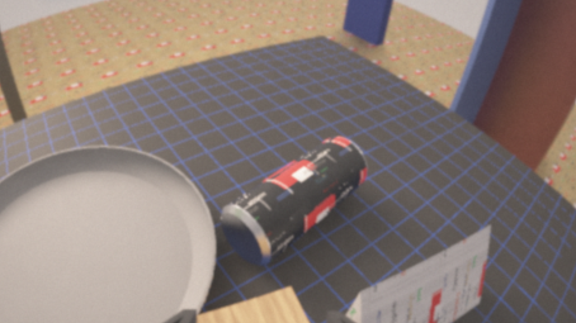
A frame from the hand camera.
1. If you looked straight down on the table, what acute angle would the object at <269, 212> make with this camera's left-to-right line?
48 degrees
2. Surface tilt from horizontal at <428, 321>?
59 degrees
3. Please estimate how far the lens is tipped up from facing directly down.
50 degrees
